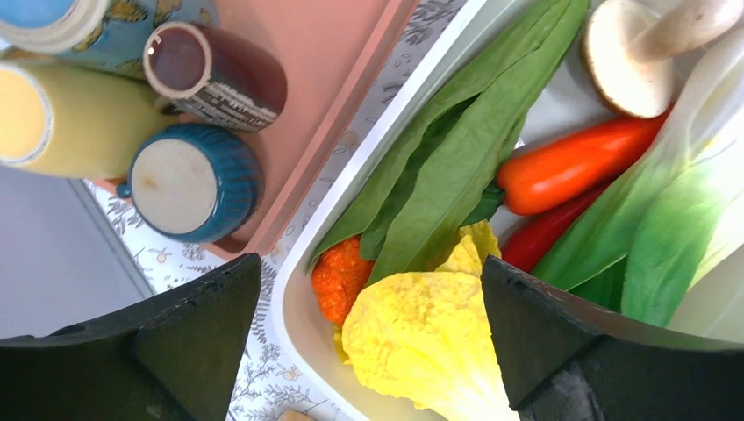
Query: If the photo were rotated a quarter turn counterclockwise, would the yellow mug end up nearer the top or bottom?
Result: Bottom.
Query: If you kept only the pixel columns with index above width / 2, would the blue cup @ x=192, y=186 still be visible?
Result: No.
